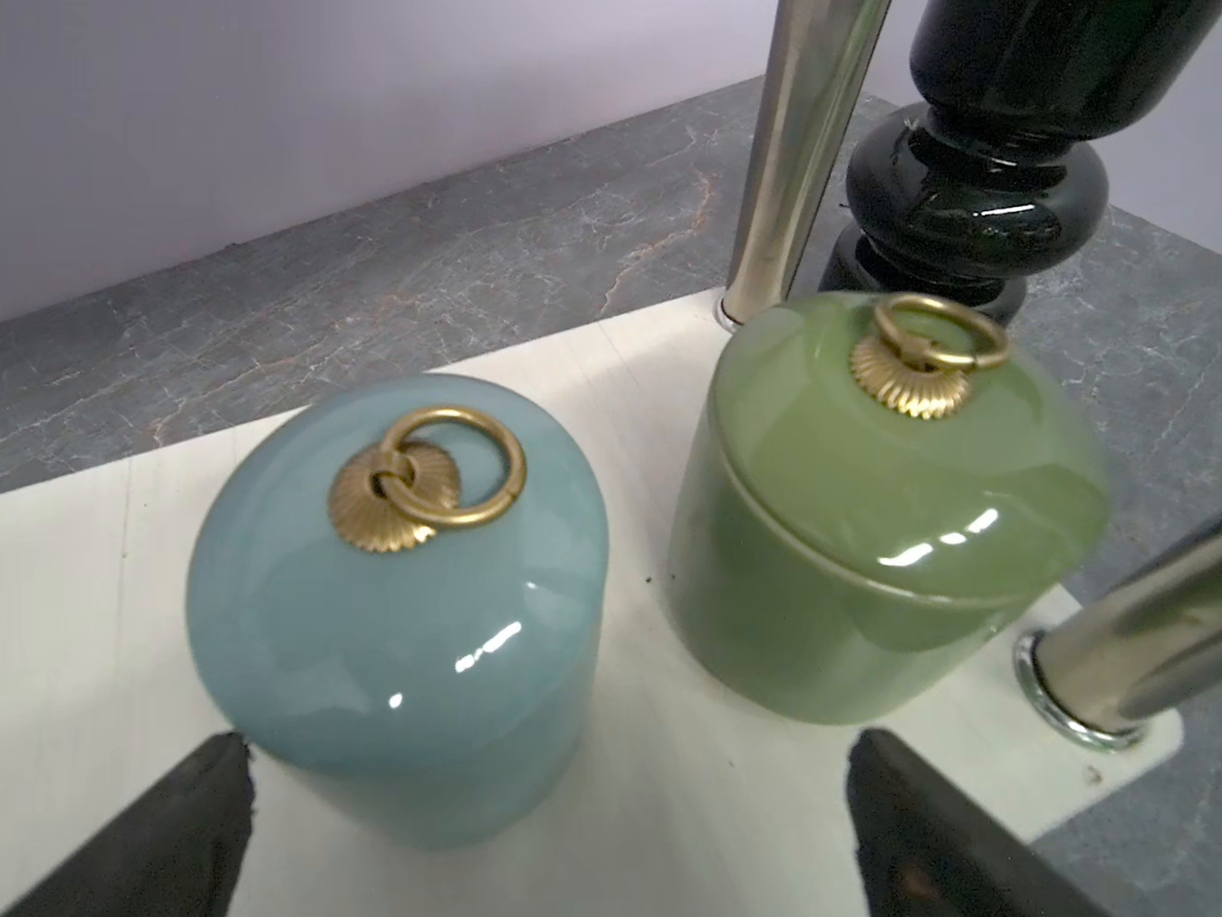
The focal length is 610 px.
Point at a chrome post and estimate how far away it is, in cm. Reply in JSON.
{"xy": [816, 101], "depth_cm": 19.5}
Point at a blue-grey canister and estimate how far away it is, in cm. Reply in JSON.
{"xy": [394, 628], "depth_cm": 9.2}
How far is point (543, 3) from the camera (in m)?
0.47
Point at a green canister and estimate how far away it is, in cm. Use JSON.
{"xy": [872, 535], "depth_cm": 10.8}
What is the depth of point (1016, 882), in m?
0.06
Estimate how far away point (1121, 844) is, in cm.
19.7
